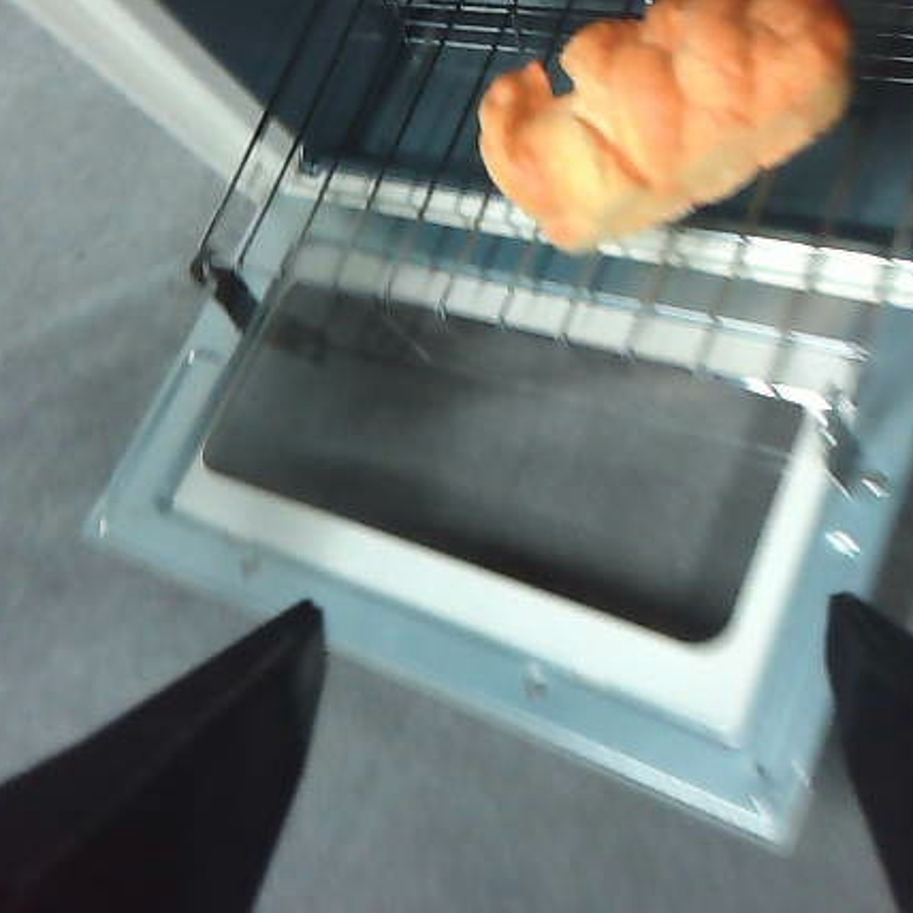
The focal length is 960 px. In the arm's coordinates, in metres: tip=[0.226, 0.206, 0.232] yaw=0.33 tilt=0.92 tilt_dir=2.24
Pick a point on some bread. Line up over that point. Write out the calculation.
Bread: pixel (702, 92)
Where the gripper would land: (822, 773)
Offset right in the picture ≈ 0.004 m
Offset up in the picture ≈ 0.162 m
Picture right, in the arm's axes = (cos(yaw), sin(yaw)) = (cos(0.33), sin(0.33)) = (0.946, 0.324)
Picture up, in the arm's axes = (-sin(yaw), cos(yaw)) = (-0.324, 0.946)
Move = offset right × picture right + offset up × picture up = 0.004 × (0.946, 0.324) + 0.162 × (-0.324, 0.946) = (-0.049, 0.155) m
New position = tip + move = (0.226, 0.206) + (-0.049, 0.155) = (0.177, 0.361) m
Distance to move = √((-0.049)² + 0.155²) = 0.163 m
Already lined up (within 0.02 m)? 0.163 ≥ 0.02, so no
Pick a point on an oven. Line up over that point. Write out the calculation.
Oven: pixel (574, 491)
Where the gripper would land: (822, 773)
Offset right in the picture ≈ -0.085 m
Offset up in the picture ≈ 0.105 m
Picture right, in the arm's axes = (cos(yaw), sin(yaw)) = (cos(0.33), sin(0.33)) = (0.946, 0.324)
Picture up, in the arm's axes = (-sin(yaw), cos(yaw)) = (-0.324, 0.946)
Move = offset right × picture right + offset up × picture up = -0.085 × (0.946, 0.324) + 0.105 × (-0.324, 0.946) = (-0.114, 0.072) m
New position = tip + move = (0.226, 0.206) + (-0.114, 0.072) = (0.112, 0.278) m
Distance to move = √((-0.114)² + 0.072²) = 0.135 m
Already lined up (within 0.02 m)? 0.135 ≥ 0.02, so no
